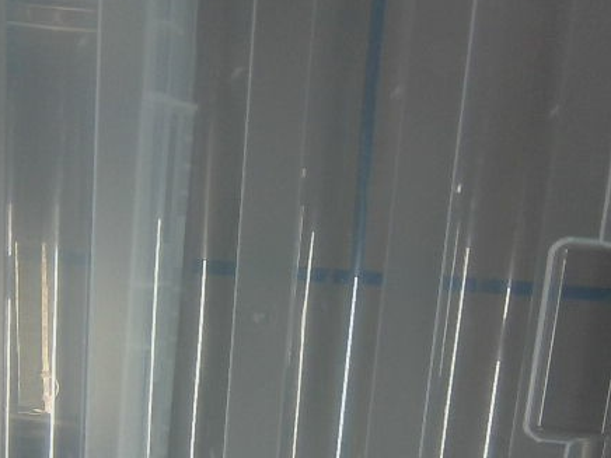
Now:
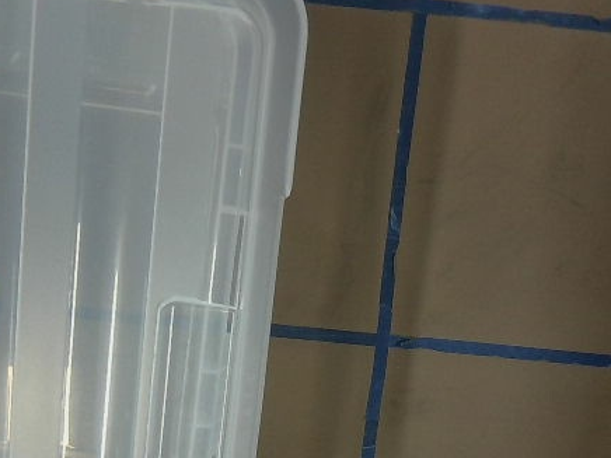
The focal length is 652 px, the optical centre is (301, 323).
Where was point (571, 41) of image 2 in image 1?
out of view
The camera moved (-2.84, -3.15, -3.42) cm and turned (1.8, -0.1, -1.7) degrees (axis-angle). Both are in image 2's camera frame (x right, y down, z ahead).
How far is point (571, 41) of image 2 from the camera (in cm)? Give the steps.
In image 1: out of view, so can't triangulate
Depth: about 45.5 cm
